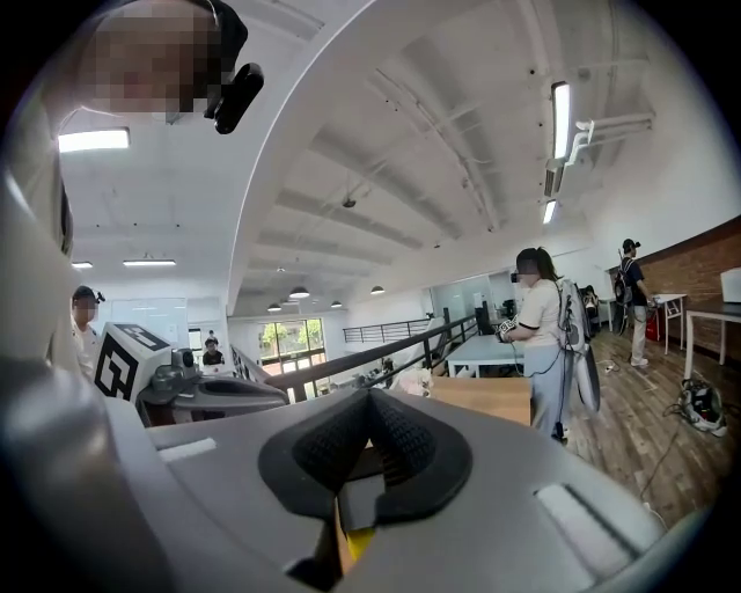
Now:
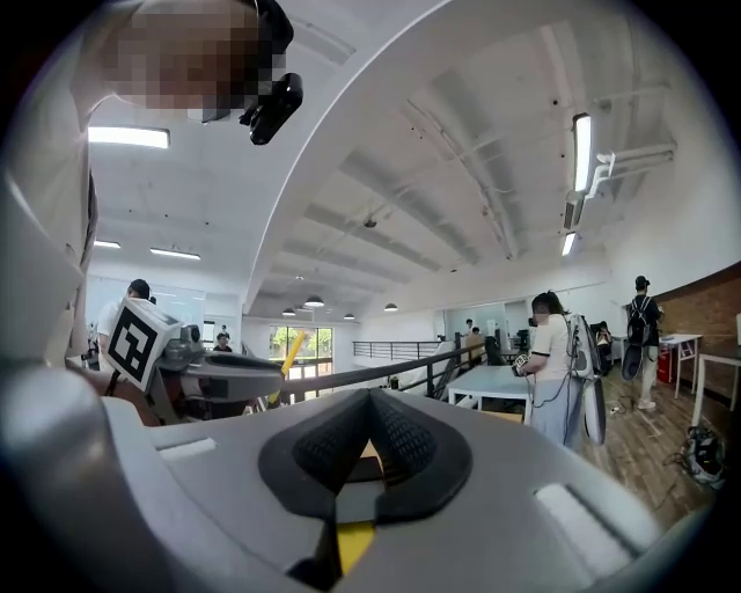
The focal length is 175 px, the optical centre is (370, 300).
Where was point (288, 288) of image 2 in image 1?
[271, 283]
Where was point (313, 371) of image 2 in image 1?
[306, 362]
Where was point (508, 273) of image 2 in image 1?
[491, 245]
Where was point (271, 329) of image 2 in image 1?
[259, 327]
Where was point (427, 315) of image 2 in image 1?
[414, 294]
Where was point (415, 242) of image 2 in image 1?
[395, 221]
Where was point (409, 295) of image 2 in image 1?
[394, 276]
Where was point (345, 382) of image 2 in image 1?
[340, 369]
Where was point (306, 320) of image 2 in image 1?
[293, 313]
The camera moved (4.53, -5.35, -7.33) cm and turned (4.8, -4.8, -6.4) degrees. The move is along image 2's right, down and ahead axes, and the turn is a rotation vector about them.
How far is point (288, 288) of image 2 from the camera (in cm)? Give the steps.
Match in image 1: (271, 283)
Lens distortion: too large to triangulate
Depth by eye ≈ 677.2 cm
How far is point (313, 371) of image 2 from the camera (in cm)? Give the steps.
Match in image 1: (306, 362)
Lens distortion: small
Without the rotation = (306, 362) rotated by (-4.8, 4.8, 6.4) degrees = (313, 370)
Disparity in y = 370 − 371 = -1 px, too small to triangulate
Depth by eye ≈ 651.3 cm
